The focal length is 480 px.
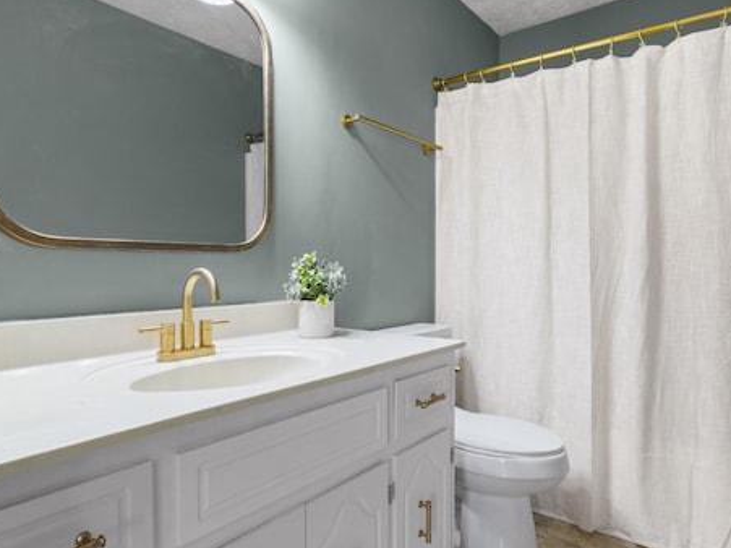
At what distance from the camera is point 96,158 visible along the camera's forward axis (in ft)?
3.88

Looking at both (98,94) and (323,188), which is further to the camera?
(323,188)

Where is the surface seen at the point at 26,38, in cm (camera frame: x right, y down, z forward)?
(-73, -51, 108)

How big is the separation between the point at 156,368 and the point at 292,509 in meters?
0.42

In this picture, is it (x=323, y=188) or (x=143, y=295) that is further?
(x=323, y=188)

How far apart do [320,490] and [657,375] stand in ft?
4.93

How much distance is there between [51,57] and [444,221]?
1.68 metres

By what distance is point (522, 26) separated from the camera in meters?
2.71

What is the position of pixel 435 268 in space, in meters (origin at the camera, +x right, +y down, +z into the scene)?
(0.35, -0.03, 2.38)

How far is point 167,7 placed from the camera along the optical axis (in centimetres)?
133

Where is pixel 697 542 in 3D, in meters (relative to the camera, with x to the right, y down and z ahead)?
(1.23, 0.99, 1.75)

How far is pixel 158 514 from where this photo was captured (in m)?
0.71

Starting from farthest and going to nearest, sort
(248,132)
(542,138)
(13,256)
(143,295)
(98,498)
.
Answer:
(542,138) > (248,132) > (143,295) > (13,256) > (98,498)

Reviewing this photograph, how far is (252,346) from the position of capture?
1.31m

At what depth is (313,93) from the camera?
5.69ft

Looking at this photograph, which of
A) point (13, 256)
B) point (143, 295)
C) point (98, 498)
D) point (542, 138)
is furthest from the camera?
point (542, 138)

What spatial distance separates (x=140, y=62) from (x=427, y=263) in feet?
4.80

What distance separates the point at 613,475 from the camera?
6.31ft

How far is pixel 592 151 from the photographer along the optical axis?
6.45 ft

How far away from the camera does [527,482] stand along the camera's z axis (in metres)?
1.59

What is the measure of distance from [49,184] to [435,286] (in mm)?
1674

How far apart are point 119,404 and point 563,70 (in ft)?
6.73
